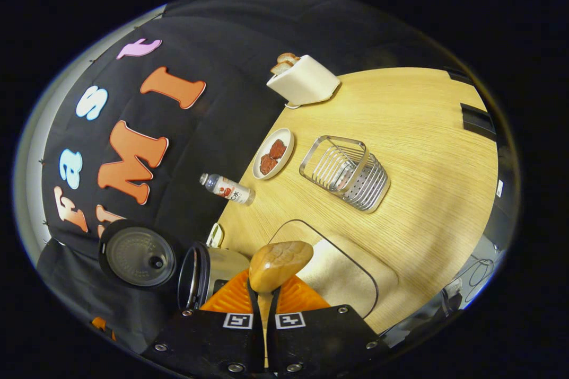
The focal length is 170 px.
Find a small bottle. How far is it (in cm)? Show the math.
Location: (228, 189)
Endpoints: (200, 177), (253, 200)
Span in the image = sqrt((253 - 200)^2 + (200 - 177)^2) = 58 px
Actual span: about 19.9 cm
Distance from the camera = focal length * actual span / span in the image = 170 * 19.9 / 58 = 58.3 cm
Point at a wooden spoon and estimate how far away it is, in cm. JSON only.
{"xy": [280, 264], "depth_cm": 9.0}
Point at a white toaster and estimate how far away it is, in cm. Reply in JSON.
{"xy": [302, 80], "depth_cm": 36.9}
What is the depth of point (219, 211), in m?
0.873
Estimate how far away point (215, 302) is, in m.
0.081
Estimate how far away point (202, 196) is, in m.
0.808
